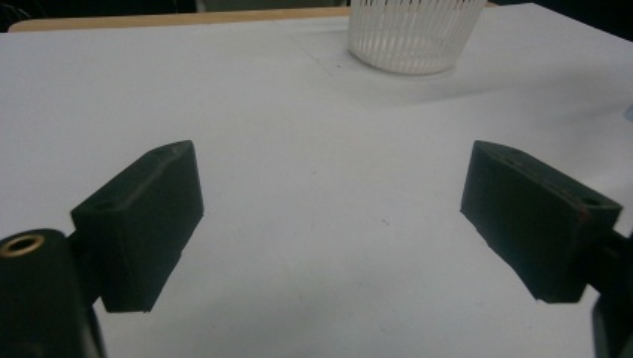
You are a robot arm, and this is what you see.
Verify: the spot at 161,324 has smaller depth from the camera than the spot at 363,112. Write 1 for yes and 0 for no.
1

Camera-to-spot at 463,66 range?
37.1 cm

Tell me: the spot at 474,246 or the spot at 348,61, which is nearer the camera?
The spot at 474,246

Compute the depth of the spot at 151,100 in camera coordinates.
25.0 cm

